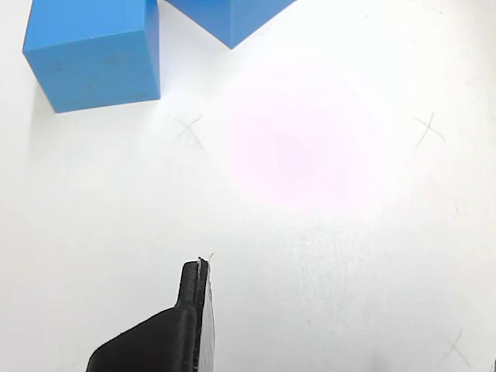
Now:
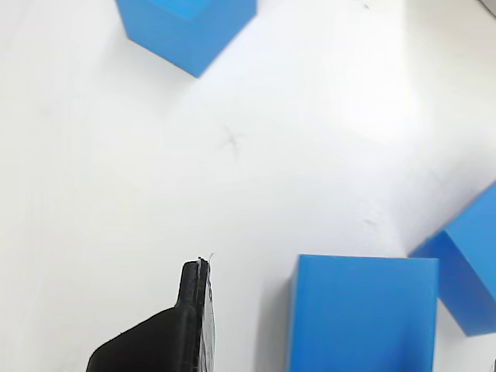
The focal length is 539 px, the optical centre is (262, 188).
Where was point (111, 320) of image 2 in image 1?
out of view
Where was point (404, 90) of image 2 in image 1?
out of view
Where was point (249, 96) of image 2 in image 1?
out of view
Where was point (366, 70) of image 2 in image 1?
out of view
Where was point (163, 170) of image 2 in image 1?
out of view
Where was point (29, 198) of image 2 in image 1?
out of view
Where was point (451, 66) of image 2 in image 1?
out of view
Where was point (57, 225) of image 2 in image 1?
out of view
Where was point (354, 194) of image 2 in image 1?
out of view
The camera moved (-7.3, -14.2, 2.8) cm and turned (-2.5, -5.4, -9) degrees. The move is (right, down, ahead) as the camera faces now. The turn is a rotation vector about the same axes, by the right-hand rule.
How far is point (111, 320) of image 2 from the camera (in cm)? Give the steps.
In image 1: out of view, so can't triangulate
Estimated depth ≈ 20.9 cm
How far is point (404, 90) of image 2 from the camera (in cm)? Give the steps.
In image 1: out of view, so can't triangulate
Estimated depth ≈ 24.6 cm
